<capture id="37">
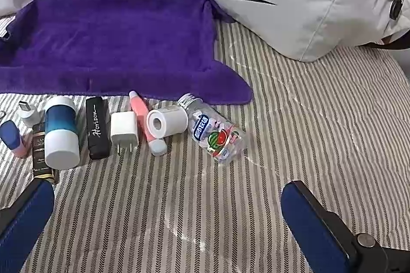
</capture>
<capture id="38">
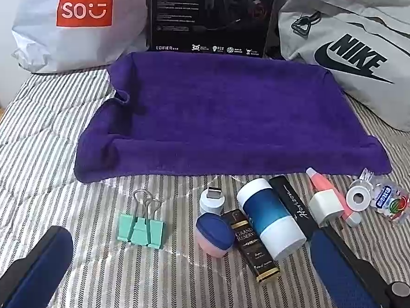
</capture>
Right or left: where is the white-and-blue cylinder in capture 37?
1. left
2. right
1.

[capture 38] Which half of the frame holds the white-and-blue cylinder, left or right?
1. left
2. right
2.

